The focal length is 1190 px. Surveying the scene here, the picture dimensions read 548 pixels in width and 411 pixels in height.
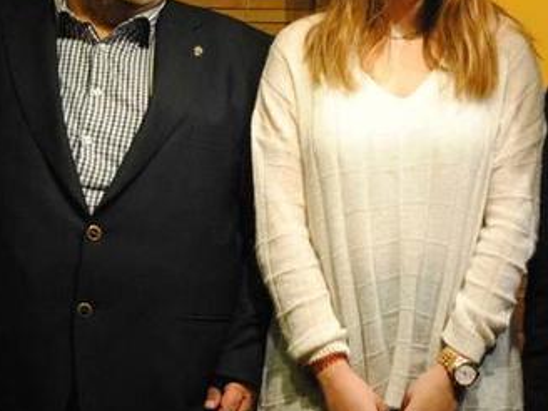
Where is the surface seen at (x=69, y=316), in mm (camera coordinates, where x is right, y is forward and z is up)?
(-368, 2200, -200)

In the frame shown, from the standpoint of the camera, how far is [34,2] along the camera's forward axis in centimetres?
239

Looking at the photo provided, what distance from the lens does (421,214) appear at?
6.57ft

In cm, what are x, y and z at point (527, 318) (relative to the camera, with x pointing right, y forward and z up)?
(45, 210, -20)

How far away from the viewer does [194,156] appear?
88.3 inches

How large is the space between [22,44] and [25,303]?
0.49m

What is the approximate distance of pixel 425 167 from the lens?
201 cm

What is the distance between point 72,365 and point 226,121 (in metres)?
0.53

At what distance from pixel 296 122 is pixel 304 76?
85 millimetres

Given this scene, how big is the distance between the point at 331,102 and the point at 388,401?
52 cm

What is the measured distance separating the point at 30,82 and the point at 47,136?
0.38ft

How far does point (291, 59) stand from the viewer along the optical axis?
2.13 m

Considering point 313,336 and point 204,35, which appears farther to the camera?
point 204,35

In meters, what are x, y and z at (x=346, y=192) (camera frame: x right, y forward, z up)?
(0.12, 2.02, 0.02)

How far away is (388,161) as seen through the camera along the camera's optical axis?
6.61 feet

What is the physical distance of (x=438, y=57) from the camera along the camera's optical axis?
2.09 m

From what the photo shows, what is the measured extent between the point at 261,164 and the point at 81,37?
51 centimetres

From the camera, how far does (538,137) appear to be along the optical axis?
6.91ft

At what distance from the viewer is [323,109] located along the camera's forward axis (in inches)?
80.8
